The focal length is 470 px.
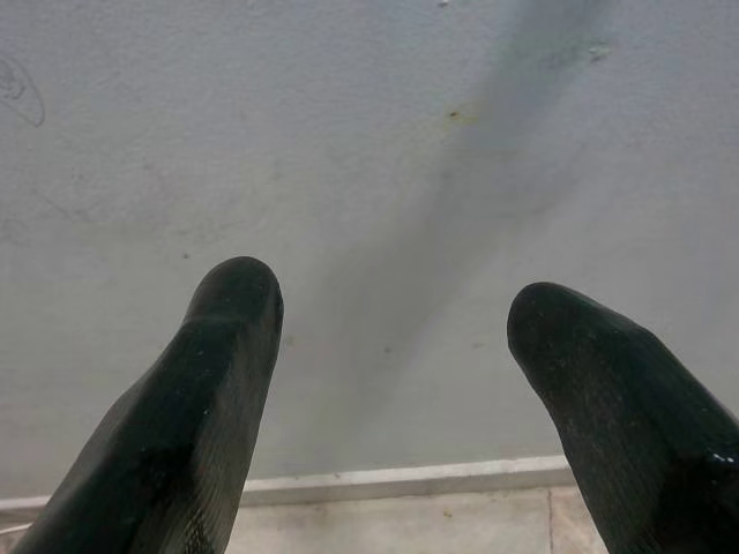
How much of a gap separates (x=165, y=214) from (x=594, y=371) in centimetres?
30.7

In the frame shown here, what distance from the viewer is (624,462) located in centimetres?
6.7

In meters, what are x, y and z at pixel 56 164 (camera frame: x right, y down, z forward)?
(-0.196, -0.071, 0.287)

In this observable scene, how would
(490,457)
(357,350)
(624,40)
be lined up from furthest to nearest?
(490,457), (357,350), (624,40)

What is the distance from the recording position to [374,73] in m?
0.25

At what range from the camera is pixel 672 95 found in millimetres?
269

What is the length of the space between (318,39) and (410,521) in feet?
2.26

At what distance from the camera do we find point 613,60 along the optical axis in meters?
0.25

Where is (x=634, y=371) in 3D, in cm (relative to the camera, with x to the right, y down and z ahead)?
(3.9, 1.4, 6.8)

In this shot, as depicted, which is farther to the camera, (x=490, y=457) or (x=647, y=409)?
(x=490, y=457)

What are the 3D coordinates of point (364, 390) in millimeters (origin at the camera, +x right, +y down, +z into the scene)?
(-7, 119, 490)

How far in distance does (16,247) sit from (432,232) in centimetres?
30.0

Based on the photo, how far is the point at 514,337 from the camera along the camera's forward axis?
0.10 m

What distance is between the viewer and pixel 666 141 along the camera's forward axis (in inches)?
11.46

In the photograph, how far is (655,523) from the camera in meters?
0.06

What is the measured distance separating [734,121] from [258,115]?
29.0 cm

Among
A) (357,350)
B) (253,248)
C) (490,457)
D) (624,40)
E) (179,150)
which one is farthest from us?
(490,457)

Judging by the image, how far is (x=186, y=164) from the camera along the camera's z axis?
0.953 feet

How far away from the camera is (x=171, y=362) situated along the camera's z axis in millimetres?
65

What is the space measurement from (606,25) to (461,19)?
78 millimetres

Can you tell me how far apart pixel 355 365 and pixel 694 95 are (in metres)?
0.34

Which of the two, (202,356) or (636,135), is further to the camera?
(636,135)

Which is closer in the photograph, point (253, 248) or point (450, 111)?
point (450, 111)
